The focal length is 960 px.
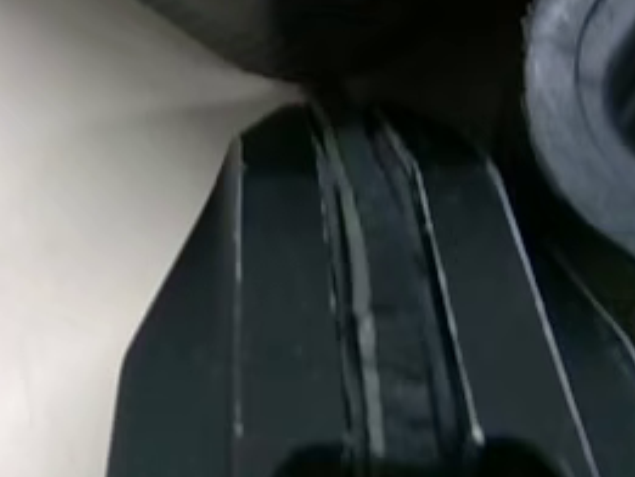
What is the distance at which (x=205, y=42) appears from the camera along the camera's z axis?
98 mm

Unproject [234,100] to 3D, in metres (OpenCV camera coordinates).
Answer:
(-0.009, -0.015, 0.100)

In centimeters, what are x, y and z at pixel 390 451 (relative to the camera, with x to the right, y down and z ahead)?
(0.4, 1.2, 5.7)

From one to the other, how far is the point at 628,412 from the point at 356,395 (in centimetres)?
1.7

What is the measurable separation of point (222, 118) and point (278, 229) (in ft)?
0.121

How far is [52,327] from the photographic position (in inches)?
3.75

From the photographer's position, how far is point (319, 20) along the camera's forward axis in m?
0.075

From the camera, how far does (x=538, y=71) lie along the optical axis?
2.66 inches

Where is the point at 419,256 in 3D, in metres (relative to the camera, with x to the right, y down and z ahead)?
(0.007, 0.001, 0.066)

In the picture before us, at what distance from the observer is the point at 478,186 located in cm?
7.0

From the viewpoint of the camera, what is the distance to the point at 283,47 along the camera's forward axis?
83 millimetres

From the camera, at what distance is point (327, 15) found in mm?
74

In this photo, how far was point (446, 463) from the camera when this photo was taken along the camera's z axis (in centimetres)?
5.7

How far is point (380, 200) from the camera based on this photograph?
0.069 meters
